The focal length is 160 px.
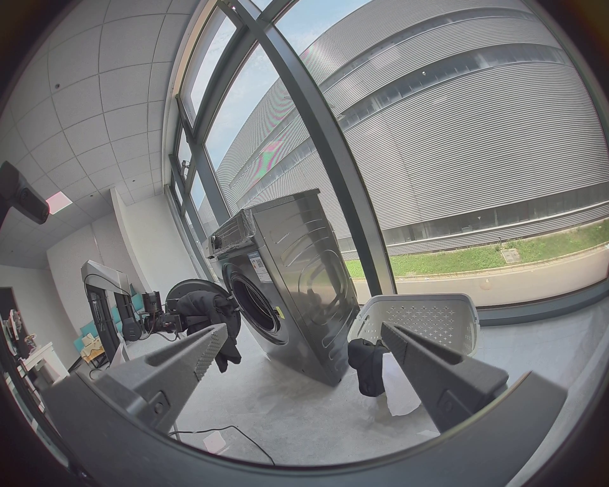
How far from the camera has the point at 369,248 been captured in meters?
0.715

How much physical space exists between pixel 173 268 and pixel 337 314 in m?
5.006

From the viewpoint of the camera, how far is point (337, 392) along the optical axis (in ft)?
1.981

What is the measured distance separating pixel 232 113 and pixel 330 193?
123.6 cm

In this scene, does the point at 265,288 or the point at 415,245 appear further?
the point at 415,245

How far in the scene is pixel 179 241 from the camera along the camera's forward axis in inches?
161.47

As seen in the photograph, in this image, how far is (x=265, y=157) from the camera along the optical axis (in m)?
1.114

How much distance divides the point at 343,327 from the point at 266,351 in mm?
623

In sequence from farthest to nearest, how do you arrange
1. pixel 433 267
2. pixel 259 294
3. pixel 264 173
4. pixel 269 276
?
1. pixel 264 173
2. pixel 433 267
3. pixel 259 294
4. pixel 269 276

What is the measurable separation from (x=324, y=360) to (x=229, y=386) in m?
0.778

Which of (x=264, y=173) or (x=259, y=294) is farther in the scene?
(x=264, y=173)

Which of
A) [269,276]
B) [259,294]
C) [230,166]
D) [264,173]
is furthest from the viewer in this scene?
[230,166]

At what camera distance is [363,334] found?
0.580 m

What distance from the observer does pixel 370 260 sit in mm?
730

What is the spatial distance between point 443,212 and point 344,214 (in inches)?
19.54

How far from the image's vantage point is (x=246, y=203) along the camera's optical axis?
4.944 feet

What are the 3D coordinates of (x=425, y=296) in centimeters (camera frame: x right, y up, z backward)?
(44.9, -19.9, -51.0)

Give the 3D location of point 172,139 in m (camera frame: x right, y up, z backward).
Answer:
(-2.547, 1.999, -2.288)

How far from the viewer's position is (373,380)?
15.56 inches

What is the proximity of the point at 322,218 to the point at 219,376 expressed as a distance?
133.2 cm

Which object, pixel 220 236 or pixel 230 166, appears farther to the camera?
pixel 230 166

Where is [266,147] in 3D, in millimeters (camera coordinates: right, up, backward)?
(-275, 693, -1075)

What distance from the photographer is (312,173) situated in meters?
0.913
